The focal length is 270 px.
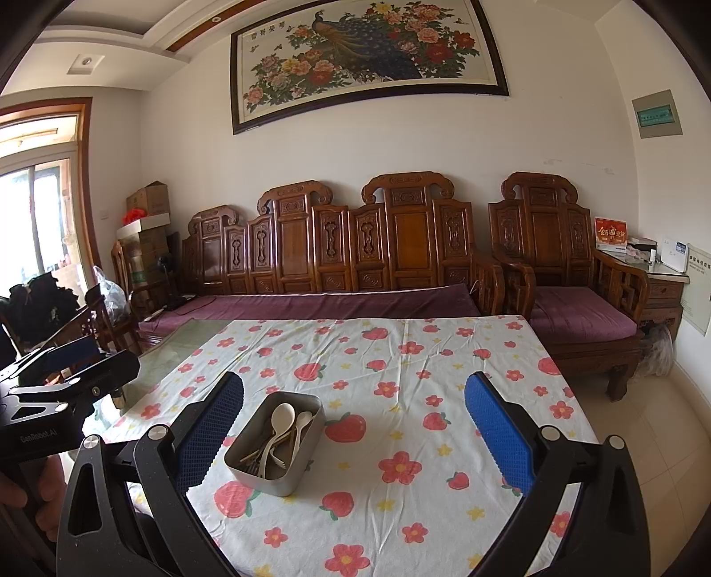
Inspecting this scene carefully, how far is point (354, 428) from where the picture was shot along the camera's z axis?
0.483 meters

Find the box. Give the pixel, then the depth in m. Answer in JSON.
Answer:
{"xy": [301, 461], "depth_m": 0.385}

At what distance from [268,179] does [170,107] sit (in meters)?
1.410

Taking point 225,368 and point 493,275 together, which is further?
point 493,275

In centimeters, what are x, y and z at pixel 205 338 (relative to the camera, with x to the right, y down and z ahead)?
(-56.3, 14.7, 92.0)

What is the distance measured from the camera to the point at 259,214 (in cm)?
169.8

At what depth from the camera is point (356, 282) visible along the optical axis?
1.567m

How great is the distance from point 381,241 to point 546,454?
4.924 ft

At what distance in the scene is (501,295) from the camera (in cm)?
86.1

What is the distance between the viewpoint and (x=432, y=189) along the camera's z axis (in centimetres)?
139.1

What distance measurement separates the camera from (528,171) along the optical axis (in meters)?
1.224

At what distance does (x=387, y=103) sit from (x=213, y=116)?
1.301 metres

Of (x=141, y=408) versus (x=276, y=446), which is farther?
(x=141, y=408)

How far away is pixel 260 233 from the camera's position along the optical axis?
1.695 metres

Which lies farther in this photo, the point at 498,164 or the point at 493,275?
the point at 498,164

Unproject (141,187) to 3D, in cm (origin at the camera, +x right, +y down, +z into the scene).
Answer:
(-206.2, -108.6, 188.6)

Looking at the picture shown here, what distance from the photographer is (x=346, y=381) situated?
626mm

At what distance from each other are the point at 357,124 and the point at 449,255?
0.939 m
